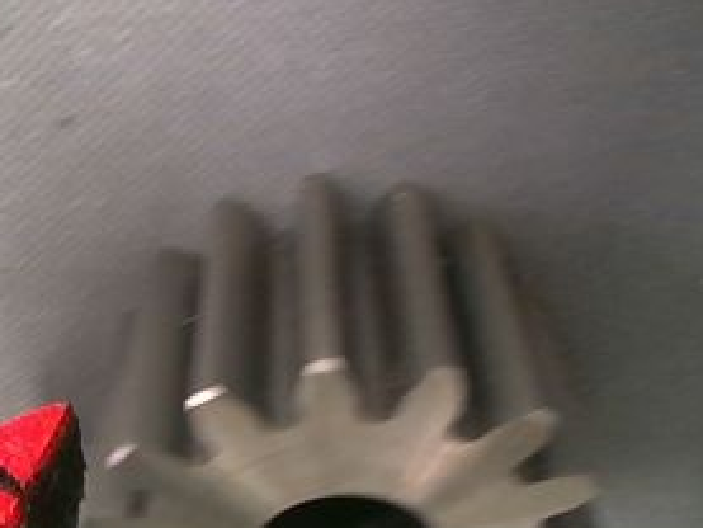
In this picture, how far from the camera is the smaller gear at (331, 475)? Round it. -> Estimated at 8 centimetres.
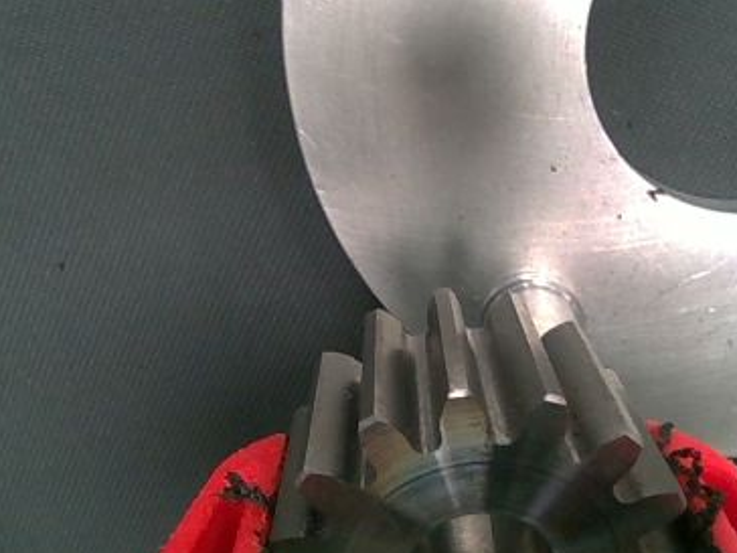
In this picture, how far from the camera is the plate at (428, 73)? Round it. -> Estimated at 11 centimetres.
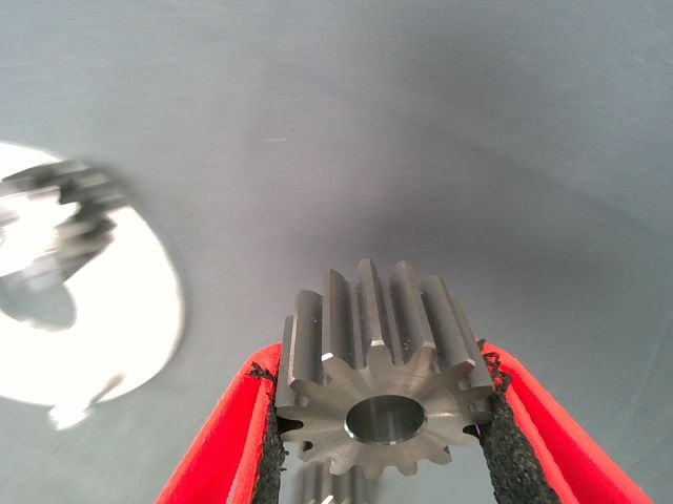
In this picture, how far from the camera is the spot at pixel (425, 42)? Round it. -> Estimated at 15 centimetres.
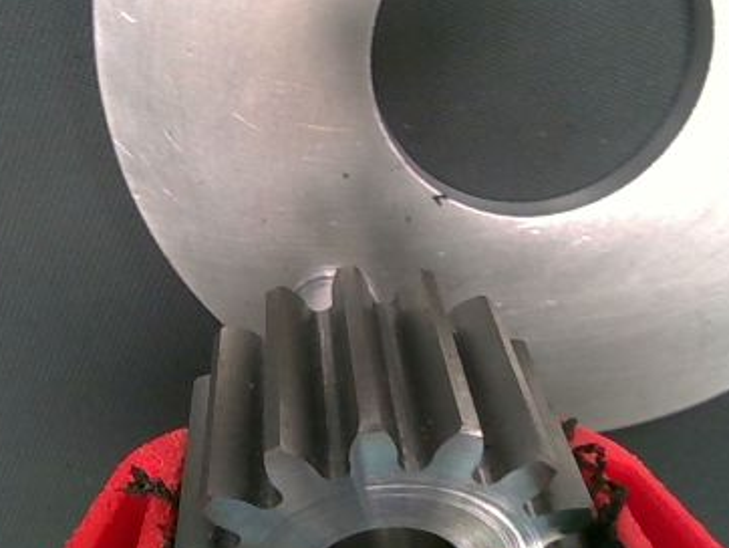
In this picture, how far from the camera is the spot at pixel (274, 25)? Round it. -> Estimated at 11 centimetres.
